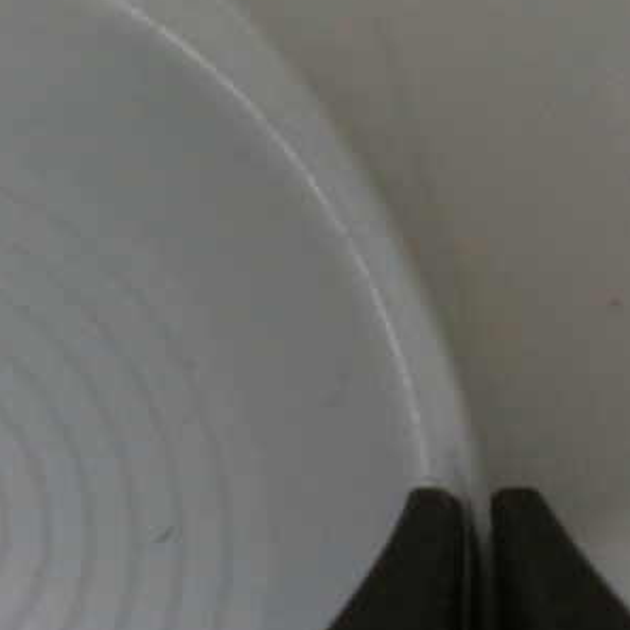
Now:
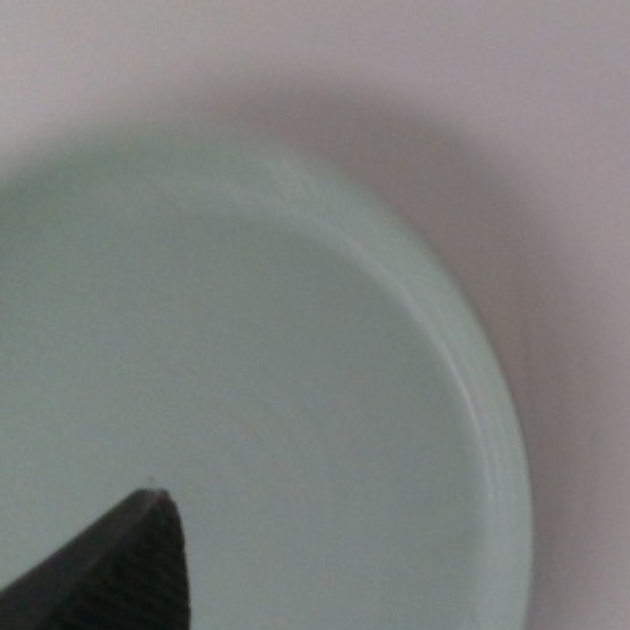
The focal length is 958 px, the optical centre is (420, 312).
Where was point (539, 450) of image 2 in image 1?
[435, 243]
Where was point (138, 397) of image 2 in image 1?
out of view
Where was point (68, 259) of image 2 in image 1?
out of view
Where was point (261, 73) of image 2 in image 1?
out of view
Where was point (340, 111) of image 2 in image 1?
out of view
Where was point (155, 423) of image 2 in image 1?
out of view
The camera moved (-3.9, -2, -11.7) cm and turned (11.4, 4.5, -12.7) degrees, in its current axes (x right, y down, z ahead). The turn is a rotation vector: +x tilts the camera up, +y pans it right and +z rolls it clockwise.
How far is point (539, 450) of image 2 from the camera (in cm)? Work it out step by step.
In image 1: (435, 243)
Lens distortion: small
Without the rotation = (435, 243) rotated by (-11.4, -4.5, 12.7) degrees = (354, 430)
Shift in x = 354 - 539 = -185 px
Pixels from centre = 354 - 420 = -66 px
Depth = (focal length * move right - pixels from centre * move ahead) / shift = (958 * (-3.9) - (-66) * (-11.7)) / (-185) = (-3736.2 - 772.2) / (-185) = -4508.4 / (-185) = 24.4 cm
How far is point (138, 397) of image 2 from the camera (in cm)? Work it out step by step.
In image 1: out of view, so can't triangulate
Estimated depth ≈ 25.6 cm
